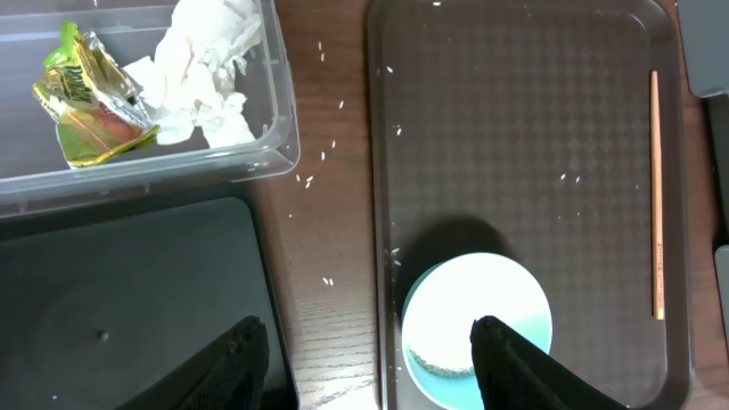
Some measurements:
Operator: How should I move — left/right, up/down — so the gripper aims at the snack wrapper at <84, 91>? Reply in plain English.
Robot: The in-plane displacement between the gripper axis and the snack wrapper at <84, 91> amounts to 18.9 cm left and 3.3 cm up.
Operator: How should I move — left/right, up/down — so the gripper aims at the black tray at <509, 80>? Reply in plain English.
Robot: The in-plane displacement between the gripper axis and the black tray at <509, 80> amounts to 12.8 cm right and 2.7 cm up.
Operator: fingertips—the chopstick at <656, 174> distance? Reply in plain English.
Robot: The chopstick at <656, 174> sits 39.0 cm from the gripper's fingertips.
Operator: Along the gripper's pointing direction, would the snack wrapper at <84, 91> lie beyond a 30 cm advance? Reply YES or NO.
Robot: NO
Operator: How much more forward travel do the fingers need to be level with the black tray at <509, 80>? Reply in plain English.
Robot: Measured along the approach axis, the fingertips are short of the black tray at <509, 80> by 27.9 cm.
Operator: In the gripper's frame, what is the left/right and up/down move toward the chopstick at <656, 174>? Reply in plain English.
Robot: The sideways and vertical offset from the gripper's axis to the chopstick at <656, 174> is 28.1 cm right and 5.8 cm down.
